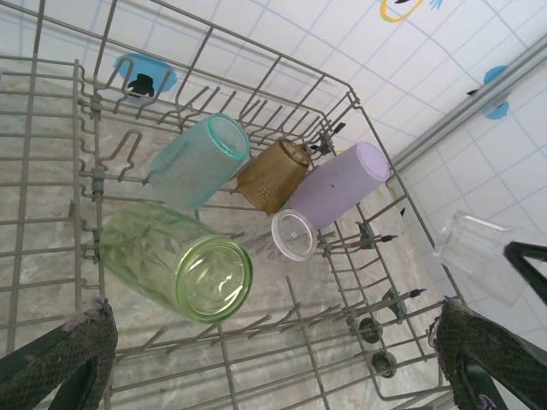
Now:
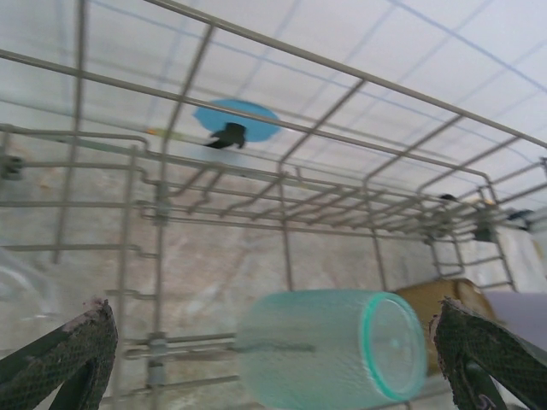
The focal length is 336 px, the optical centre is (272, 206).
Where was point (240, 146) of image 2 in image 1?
[151, 95]
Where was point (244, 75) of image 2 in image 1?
[145, 34]
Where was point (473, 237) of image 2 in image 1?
[320, 153]
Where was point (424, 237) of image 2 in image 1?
hidden
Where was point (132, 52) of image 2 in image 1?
[70, 14]
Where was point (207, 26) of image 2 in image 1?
out of view
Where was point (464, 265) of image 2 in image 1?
hidden
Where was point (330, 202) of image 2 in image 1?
hidden
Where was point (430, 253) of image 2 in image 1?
hidden
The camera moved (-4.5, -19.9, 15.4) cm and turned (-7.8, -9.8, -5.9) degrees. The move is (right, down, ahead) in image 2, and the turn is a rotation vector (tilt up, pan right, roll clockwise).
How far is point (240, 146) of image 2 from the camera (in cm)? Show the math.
In image 1: (151, 95)
Lens distortion: small
Without the rotation = (151, 95) rotated by (7.8, 9.8, 5.9) degrees = (222, 38)
Disparity in y = 38 - 146 = -108 px
Pixels from centre = 38 - 206 = -168 px
Depth = (focal length * move down - pixels from centre * move ahead) / disparity = (336 * (-19.9) - (-168) * 15.4) / (-108) = (-6686.4 - (-2587.2)) / (-108) = -4099.2 / (-108) = 38.0 cm
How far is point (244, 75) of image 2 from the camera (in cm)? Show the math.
In image 1: (145, 34)
Lens distortion: small
Without the rotation = (145, 34) rotated by (7.8, 9.8, 5.9) degrees = (220, -29)
Disparity in y = -29 - 75 = -104 px
Pixels from centre = -29 - 206 = -235 px
Depth = (focal length * move down - pixels from centre * move ahead) / disparity = (336 * (-19.9) - (-235) * 15.4) / (-104) = (-6686.4 - (-3619)) / (-104) = -3067.4 / (-104) = 29.5 cm
